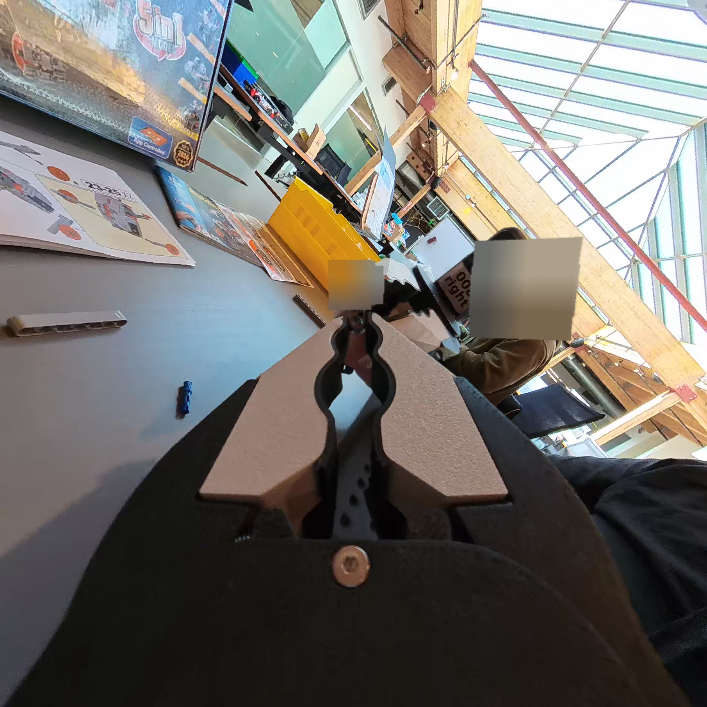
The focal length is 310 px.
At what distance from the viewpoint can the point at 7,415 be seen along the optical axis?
0.136 metres

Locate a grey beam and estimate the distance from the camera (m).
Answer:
(66,324), 0.173 m

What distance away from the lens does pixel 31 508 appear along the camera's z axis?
0.406 ft

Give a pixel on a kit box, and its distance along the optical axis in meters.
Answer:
(107, 53), 0.275 meters

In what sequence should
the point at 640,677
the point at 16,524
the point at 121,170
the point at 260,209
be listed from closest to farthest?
the point at 640,677
the point at 16,524
the point at 121,170
the point at 260,209

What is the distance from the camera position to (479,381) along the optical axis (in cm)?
100.8

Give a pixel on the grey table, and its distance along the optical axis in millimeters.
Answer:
[188, 337], 247 millimeters

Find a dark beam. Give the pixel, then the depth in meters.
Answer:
(308, 310), 0.464 meters

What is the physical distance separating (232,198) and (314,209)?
0.144 m

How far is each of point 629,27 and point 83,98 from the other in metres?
7.279

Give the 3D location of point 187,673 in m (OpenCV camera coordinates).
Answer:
(-0.021, 0.041, 0.042)

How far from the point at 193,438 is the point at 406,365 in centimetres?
6.3

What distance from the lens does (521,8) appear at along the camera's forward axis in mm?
4697

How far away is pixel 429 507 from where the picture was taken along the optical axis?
65 millimetres

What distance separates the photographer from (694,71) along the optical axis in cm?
421.8

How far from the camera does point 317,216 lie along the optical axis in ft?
1.902

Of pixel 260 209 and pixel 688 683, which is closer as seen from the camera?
pixel 688 683

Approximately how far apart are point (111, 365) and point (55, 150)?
0.235 metres

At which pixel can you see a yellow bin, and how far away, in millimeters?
(314, 231), 591 millimeters

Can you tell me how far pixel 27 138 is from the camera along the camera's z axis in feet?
0.845

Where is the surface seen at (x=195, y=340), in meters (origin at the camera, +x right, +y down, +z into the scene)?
(-0.123, -0.011, 0.250)

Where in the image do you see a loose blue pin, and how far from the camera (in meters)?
(185, 398), 0.202 meters

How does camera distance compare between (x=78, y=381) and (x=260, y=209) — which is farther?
(x=260, y=209)
